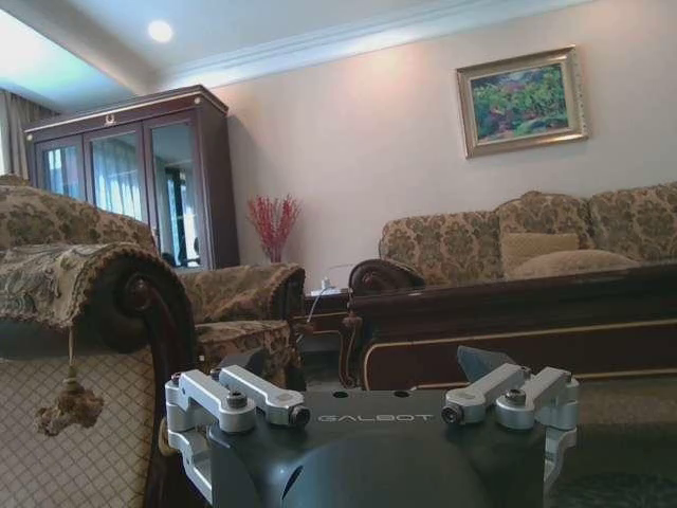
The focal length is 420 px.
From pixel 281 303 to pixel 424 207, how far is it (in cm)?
169.3

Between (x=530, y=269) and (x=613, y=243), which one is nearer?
(x=530, y=269)

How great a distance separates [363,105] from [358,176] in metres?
0.54

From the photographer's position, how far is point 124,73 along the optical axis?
3.24 meters

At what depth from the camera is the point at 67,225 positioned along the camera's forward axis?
142.0 centimetres

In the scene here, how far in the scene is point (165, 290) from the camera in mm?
904

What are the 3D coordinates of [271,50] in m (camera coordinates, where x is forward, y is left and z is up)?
(3.264, 0.541, 1.643)

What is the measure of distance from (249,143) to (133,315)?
2.69 meters

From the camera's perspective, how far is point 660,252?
2.31m

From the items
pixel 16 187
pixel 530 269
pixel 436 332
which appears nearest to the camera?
pixel 436 332

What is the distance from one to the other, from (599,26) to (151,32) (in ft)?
10.19

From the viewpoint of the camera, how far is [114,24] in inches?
112.52

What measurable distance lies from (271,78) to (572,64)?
2.17 metres

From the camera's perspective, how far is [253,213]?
300.4 cm

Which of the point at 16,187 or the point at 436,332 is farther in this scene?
the point at 16,187

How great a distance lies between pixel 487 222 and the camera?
2633mm

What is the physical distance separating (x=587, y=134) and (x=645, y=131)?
1.152ft

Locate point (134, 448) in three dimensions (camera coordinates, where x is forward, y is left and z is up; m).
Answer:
(0.839, 0.415, -0.381)

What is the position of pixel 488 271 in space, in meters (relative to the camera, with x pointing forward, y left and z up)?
(2.521, -0.892, -0.071)

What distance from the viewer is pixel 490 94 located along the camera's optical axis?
292.2cm

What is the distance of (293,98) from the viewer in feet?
10.64

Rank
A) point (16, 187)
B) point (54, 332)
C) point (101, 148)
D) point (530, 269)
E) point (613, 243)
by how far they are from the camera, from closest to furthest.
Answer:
point (54, 332)
point (16, 187)
point (530, 269)
point (613, 243)
point (101, 148)

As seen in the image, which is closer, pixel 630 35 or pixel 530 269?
pixel 530 269
